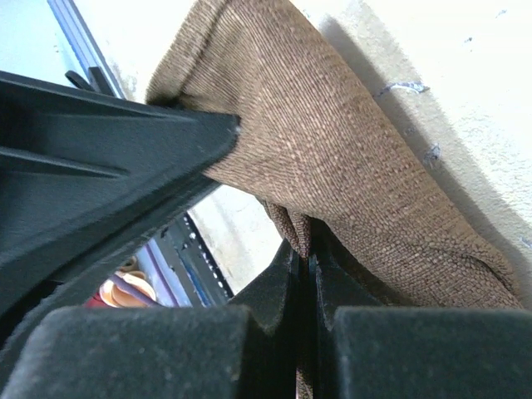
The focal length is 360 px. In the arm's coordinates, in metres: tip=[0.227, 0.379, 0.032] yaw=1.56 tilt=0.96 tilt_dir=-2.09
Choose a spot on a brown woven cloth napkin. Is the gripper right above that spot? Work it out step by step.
Brown woven cloth napkin: pixel (322, 160)
Where the gripper would land: (337, 227)
Gap right in the picture ≈ 0.028 m (as if seen from straight overhead; perspective puts the point's pixel left of the landing spot)
Gap up in the picture ≈ 0.048 m
Picture right, in the arm's axes = (cos(yaw), sin(yaw)) = (cos(1.56), sin(1.56)) = (0.011, 1.000)
Picture up, in the arm's axes = (-sin(yaw), cos(yaw)) = (-1.000, 0.011)
Move = gap right × picture right + gap up × picture up = 0.028 × (0.011, 1.000) + 0.048 × (-1.000, 0.011) = (-0.048, 0.029) m
Target = tip + move = (0.227, 0.379) + (-0.048, 0.029) = (0.179, 0.408) m
Length of the move = √((-0.048)² + 0.029²) = 0.056 m
Lined up (within 0.02 m)? 0.056 ≥ 0.02, so no
